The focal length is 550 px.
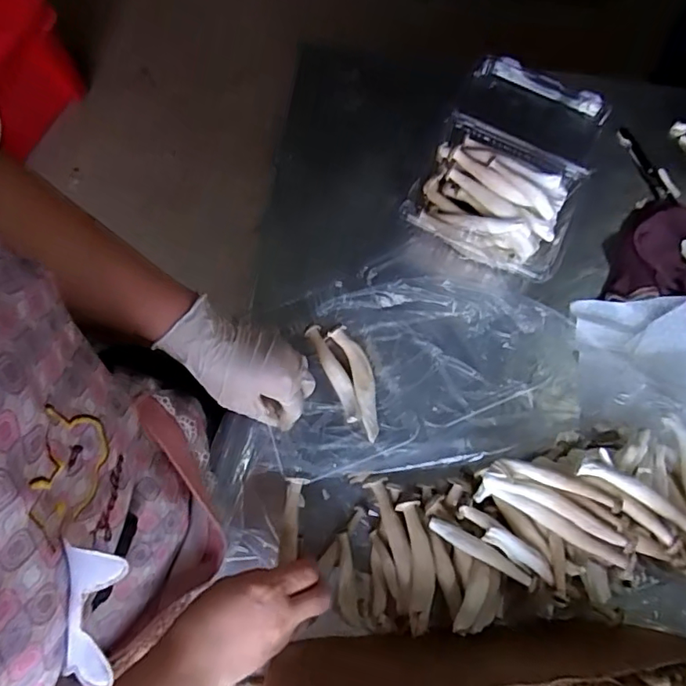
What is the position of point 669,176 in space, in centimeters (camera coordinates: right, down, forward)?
(35.9, -18.3, 60.5)

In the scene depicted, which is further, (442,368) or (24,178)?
(442,368)

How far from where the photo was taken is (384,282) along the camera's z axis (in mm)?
556

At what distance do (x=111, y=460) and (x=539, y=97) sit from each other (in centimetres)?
59.6

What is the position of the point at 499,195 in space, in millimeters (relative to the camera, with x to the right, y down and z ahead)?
(155, -146, 545)

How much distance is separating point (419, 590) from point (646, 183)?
0.492 m

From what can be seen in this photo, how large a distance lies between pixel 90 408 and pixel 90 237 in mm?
160

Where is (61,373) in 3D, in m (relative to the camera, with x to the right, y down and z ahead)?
(-0.147, 0.016, 0.286)

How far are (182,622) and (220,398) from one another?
0.553 ft

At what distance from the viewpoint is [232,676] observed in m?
0.385

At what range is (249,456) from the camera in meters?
0.522

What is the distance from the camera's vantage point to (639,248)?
556mm

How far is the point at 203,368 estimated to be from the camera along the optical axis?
0.443 m

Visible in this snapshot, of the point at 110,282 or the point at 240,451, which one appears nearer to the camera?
the point at 110,282

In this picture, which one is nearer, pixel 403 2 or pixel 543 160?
pixel 543 160

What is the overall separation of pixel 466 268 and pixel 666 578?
1.125 ft

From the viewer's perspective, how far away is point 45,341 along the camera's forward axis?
270 millimetres

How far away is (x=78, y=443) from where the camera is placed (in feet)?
0.954

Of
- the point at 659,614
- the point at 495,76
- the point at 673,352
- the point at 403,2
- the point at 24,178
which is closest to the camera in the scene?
the point at 24,178

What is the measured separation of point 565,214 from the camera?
1.828 feet

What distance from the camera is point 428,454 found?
1.748 feet

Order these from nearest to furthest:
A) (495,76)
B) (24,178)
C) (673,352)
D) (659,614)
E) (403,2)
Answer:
(24,178) < (659,614) < (673,352) < (495,76) < (403,2)

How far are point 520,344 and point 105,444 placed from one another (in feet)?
1.310
